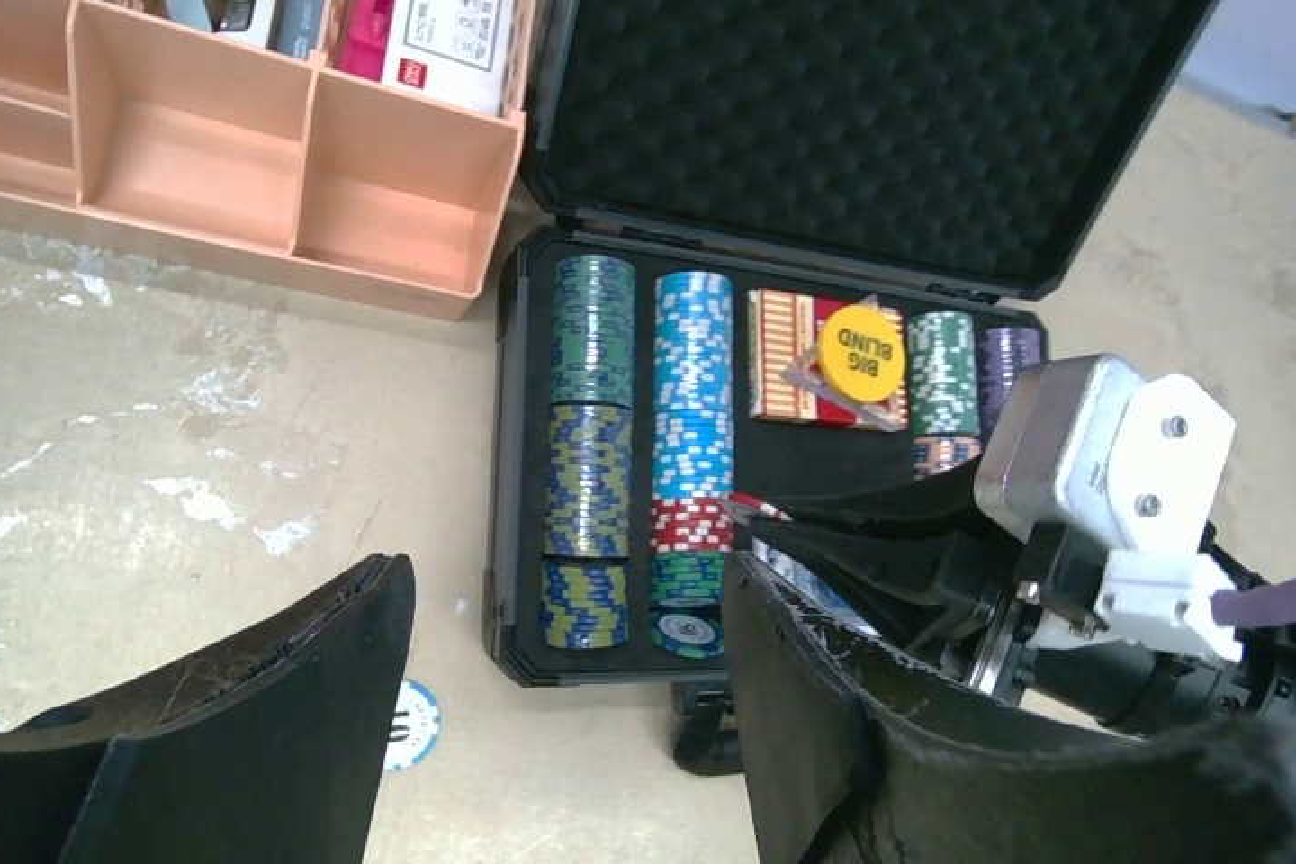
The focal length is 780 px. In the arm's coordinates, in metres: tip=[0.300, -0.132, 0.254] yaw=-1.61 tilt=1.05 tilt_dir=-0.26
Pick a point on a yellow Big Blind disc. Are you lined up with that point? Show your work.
Yellow Big Blind disc: pixel (861, 351)
Going straight down, the gripper lands at: (406, 574)
Gap right in the picture ≈ 0.207 m
Gap up in the picture ≈ 0.110 m
Picture right, in the arm's axes = (cos(yaw), sin(yaw)) = (cos(-1.61), sin(-1.61)) = (-0.039, -0.999)
Picture up, in the arm's axes = (-sin(yaw), cos(yaw)) = (0.999, -0.039)
Move = gap right * picture right + gap up * picture up = 0.207 * (-0.039, -0.999) + 0.110 * (0.999, -0.039) = (0.102, -0.211) m
New position = tip + move = (0.300, -0.132) + (0.102, -0.211) = (0.402, -0.343) m
Distance to move = sqrt(0.102^2 + (-0.211)^2) = 0.234 m
Lined up (within 0.02 m)? 0.234 >= 0.02, so no
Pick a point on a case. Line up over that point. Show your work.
Case: pixel (855, 148)
Going straight down, the gripper lands at: (406, 574)
Gap right in the picture ≈ 0.210 m
Gap up in the picture ≈ 0.220 m
Picture right, in the arm's axes = (cos(yaw), sin(yaw)) = (cos(-1.61), sin(-1.61)) = (-0.039, -0.999)
Picture up, in the arm's axes = (-sin(yaw), cos(yaw)) = (0.999, -0.039)
Move = gap right * picture right + gap up * picture up = 0.210 * (-0.039, -0.999) + 0.220 * (0.999, -0.039) = (0.212, -0.218) m
New position = tip + move = (0.300, -0.132) + (0.212, -0.218) = (0.512, -0.350) m
Distance to move = sqrt(0.212^2 + (-0.218)^2) = 0.304 m
Already lined up (within 0.02 m)? 0.304 >= 0.02, so no
